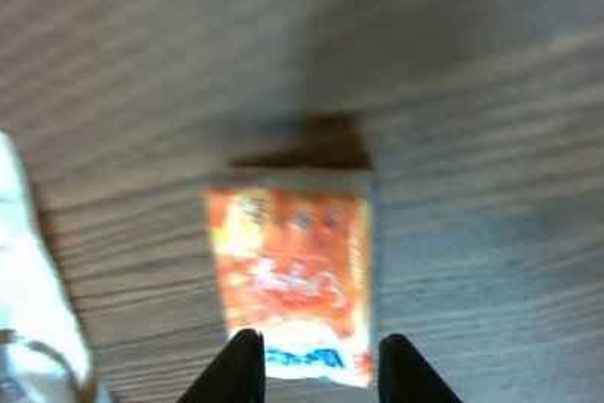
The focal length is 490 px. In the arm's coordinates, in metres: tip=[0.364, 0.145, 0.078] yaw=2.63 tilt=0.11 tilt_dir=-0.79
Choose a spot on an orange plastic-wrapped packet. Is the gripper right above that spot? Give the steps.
Orange plastic-wrapped packet: pixel (289, 218)
Where the gripper would land: (346, 221)
Gap right in the picture ≈ -0.017 m
Gap up in the picture ≈ -0.002 m
Picture right, in the arm's axes = (cos(yaw), sin(yaw)) = (cos(2.63), sin(2.63)) = (-0.872, 0.490)
Picture up, in the arm's axes = (-sin(yaw), cos(yaw)) = (-0.490, -0.872)
Move = gap right × picture right + gap up × picture up = -0.017 × (-0.872, 0.490) + (-0.002) × (-0.490, -0.872) = (0.016, -0.007) m
Target = tip + move = (0.364, 0.145) + (0.016, -0.007) = (0.380, 0.138) m
Length of the move = √(0.016² + (-0.007)²) = 0.017 m
Lined up (within 0.02 m)? 0.017 < 0.02, so yes
